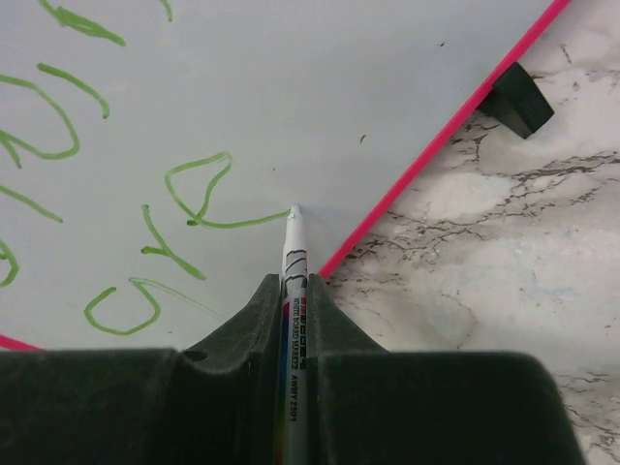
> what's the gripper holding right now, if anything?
a slim white marker
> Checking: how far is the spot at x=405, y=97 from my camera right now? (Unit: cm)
Approximately 16.6 cm.
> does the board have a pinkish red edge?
yes, a pinkish red strip runs along its edge.
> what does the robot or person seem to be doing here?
it looks like they're writing on a whiteboard.
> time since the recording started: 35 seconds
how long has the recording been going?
35 seconds
